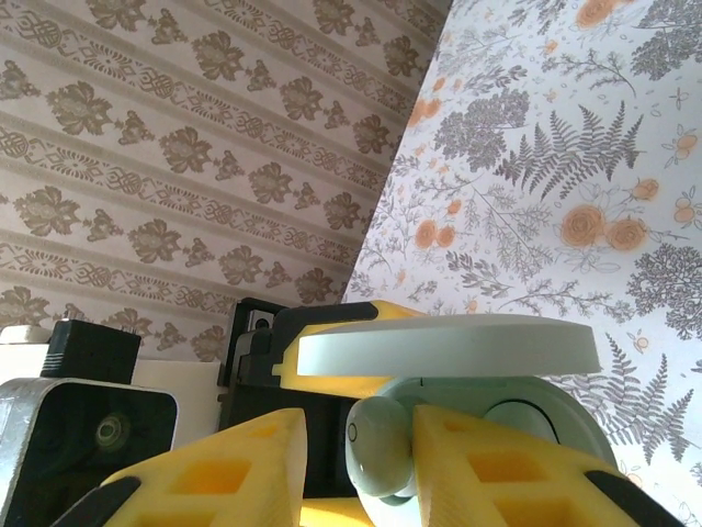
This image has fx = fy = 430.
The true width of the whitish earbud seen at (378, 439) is 1.4 cm.
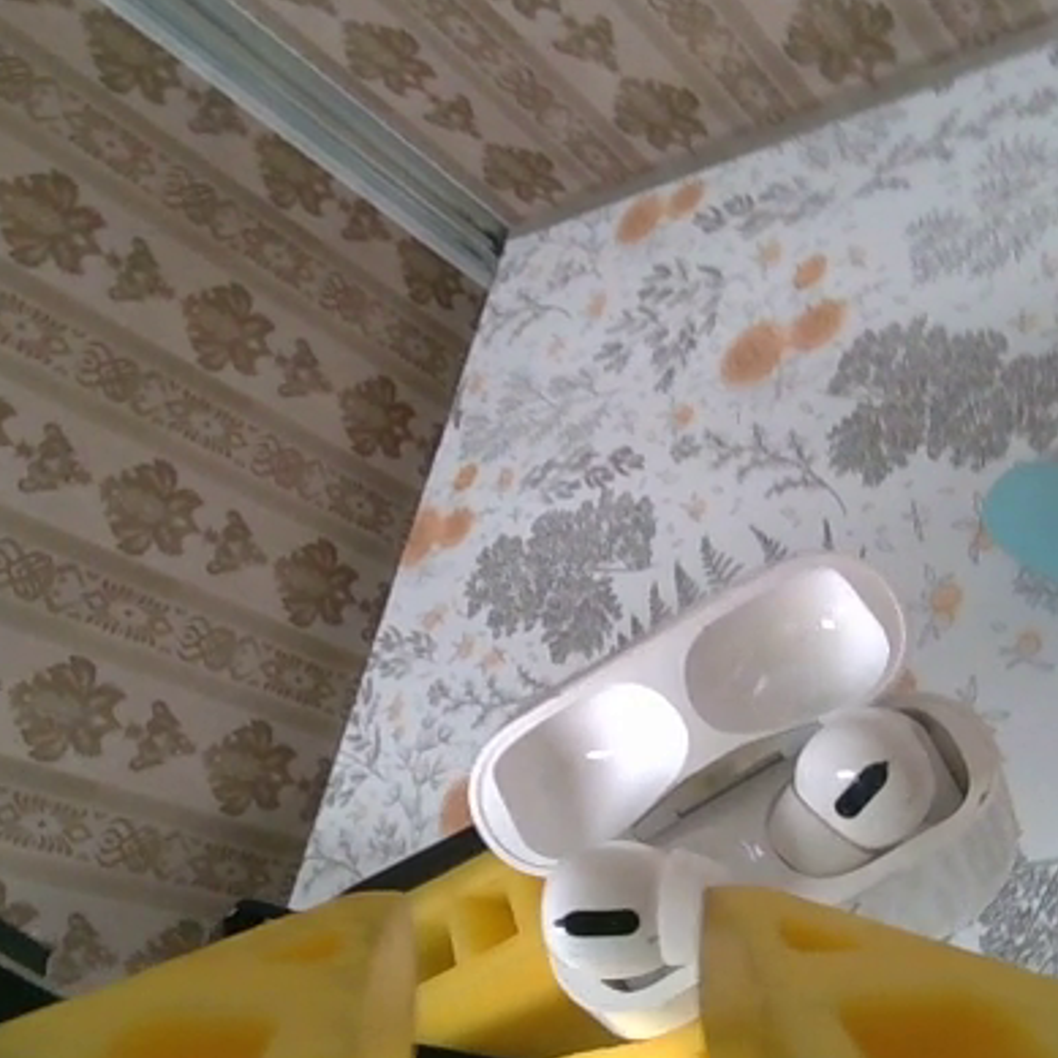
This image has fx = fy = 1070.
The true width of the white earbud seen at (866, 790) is 1.5 cm.
